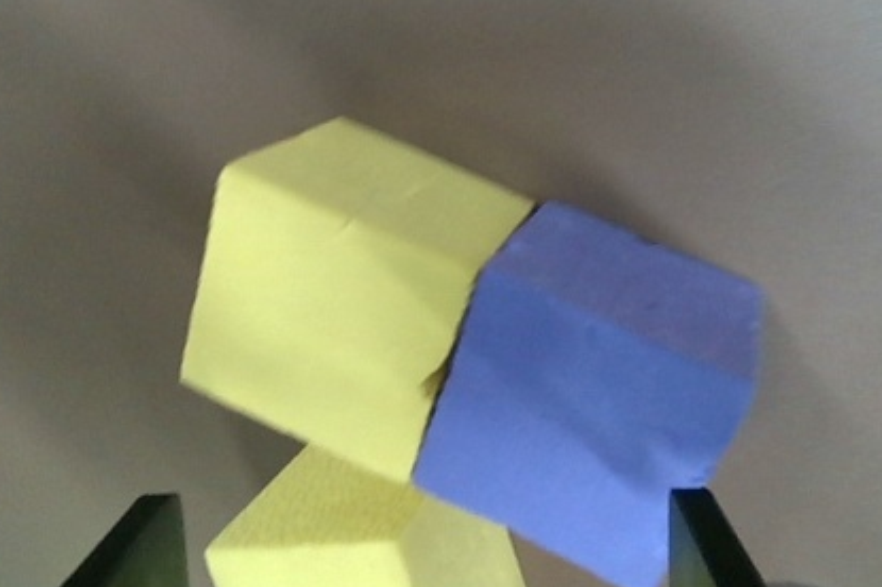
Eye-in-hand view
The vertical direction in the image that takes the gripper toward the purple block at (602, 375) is up.
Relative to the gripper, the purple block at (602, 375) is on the right.
